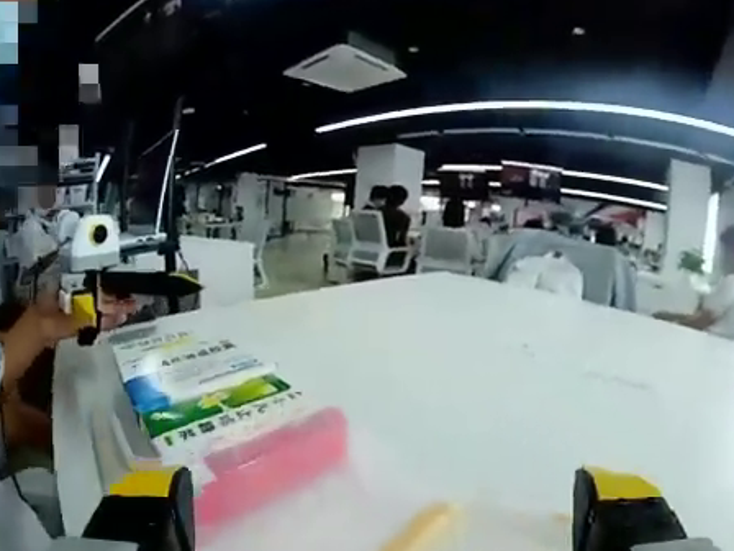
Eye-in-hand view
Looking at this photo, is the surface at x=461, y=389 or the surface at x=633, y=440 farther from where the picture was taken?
surface at x=461, y=389
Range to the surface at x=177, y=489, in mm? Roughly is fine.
75
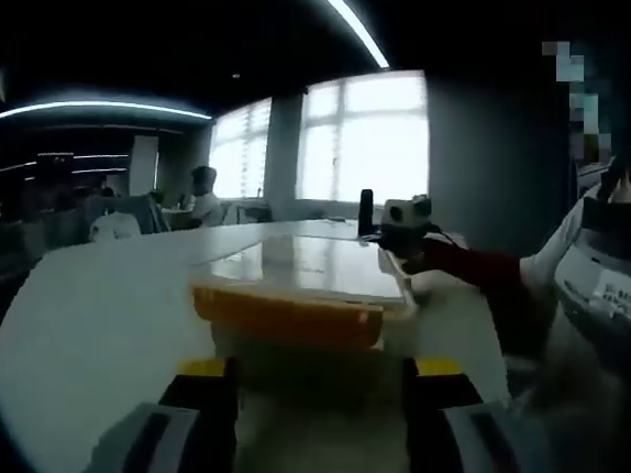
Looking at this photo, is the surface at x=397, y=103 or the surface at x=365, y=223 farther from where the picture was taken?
surface at x=397, y=103
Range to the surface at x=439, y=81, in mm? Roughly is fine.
1998
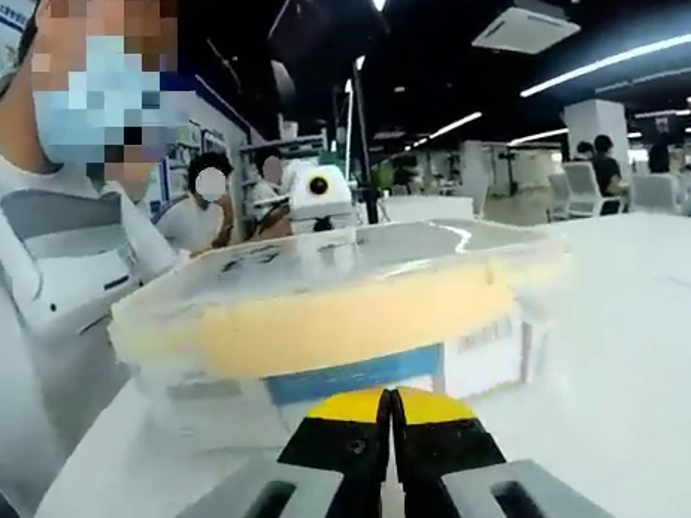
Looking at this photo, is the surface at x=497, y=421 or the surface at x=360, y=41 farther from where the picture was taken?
surface at x=360, y=41
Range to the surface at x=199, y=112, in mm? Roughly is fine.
3047
